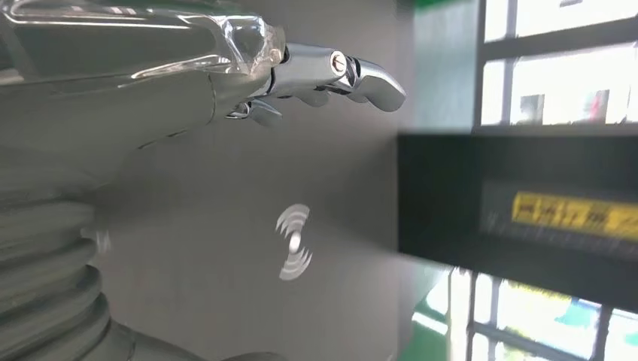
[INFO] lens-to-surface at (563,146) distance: 265 millimetres
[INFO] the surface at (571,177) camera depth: 263 millimetres
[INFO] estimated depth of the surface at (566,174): 265 millimetres
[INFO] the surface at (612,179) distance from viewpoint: 246 millimetres
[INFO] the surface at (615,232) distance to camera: 249 millimetres
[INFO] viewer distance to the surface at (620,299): 253 millimetres
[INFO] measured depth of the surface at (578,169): 259 millimetres
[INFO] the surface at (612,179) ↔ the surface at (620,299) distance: 96 millimetres
